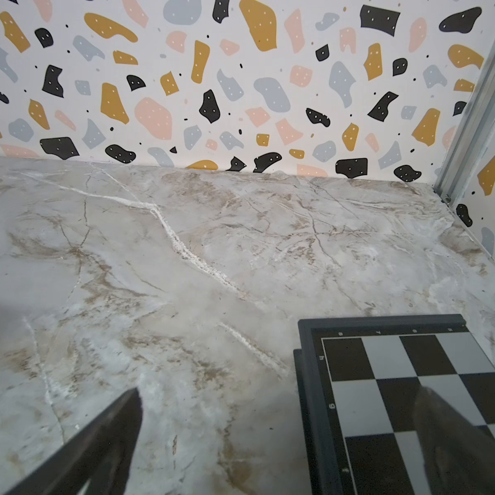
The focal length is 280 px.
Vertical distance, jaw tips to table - 3.8 inches.
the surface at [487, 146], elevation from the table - 2.6 inches.
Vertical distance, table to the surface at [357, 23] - 7.4 inches.
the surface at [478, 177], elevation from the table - 1.1 inches.
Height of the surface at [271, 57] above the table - 5.7 inches.
